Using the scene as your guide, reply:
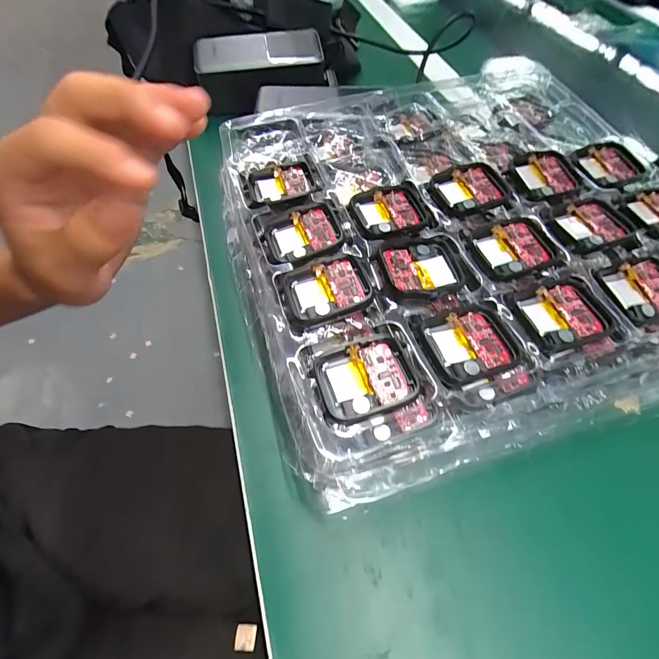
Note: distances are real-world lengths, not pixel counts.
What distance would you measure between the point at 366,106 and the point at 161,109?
0.199 meters

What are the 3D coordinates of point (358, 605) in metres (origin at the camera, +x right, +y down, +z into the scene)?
(0.014, 0.133, 0.177)

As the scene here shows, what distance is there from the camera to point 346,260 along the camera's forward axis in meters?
0.204

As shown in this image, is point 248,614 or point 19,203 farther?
point 248,614

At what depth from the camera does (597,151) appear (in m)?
0.267

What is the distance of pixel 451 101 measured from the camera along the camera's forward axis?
1.027 feet

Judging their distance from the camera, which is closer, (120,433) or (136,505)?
(136,505)

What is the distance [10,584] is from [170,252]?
3.445ft

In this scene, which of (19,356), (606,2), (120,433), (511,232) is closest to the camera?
(511,232)

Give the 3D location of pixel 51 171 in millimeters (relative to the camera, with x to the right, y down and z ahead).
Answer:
(-117, -67, 154)

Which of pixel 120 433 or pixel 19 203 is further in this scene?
pixel 120 433

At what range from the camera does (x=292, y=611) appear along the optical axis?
0.582ft

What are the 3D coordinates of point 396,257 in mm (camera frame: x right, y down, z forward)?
(37, -40, 205)

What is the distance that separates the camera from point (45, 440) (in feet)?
1.152

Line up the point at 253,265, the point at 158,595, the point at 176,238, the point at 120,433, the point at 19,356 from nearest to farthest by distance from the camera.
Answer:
1. the point at 253,265
2. the point at 158,595
3. the point at 120,433
4. the point at 19,356
5. the point at 176,238

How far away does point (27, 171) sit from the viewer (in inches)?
6.23

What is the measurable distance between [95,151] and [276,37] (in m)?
0.376

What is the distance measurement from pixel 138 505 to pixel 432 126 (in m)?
0.389

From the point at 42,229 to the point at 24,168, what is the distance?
0.029m

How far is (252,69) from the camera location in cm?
37.7

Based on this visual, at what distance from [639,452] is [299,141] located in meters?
0.313

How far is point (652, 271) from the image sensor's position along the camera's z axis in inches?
8.12

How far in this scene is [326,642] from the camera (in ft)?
0.558
